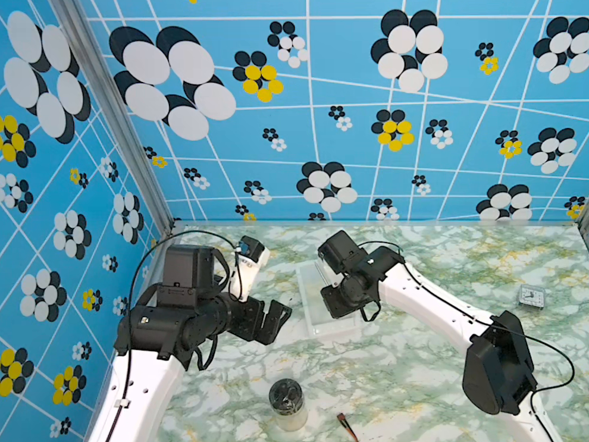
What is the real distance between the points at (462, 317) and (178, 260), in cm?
38.7
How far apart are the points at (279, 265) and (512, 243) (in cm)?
62.7
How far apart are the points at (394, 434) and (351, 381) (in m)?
0.141
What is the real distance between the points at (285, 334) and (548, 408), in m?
0.583
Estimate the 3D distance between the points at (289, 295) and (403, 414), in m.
0.390
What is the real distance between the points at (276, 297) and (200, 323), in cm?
54.5
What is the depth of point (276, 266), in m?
1.136
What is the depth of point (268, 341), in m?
0.660
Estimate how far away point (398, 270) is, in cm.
69.4
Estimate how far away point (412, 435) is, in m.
0.862
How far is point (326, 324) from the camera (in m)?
0.983
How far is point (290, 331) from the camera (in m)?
1.017
